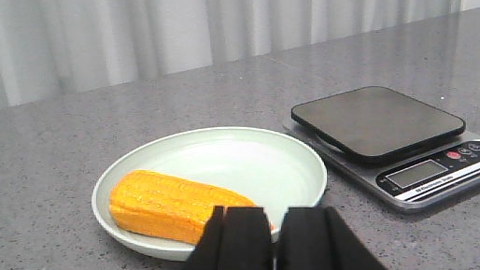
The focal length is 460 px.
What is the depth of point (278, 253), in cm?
10.0
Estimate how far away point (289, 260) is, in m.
0.09
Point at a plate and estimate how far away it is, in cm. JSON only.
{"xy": [259, 163], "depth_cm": 46.0}
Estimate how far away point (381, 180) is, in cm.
39.1
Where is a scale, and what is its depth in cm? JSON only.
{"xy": [408, 150], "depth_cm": 42.0}
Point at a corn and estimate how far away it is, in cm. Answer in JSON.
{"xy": [152, 204], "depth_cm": 35.1}
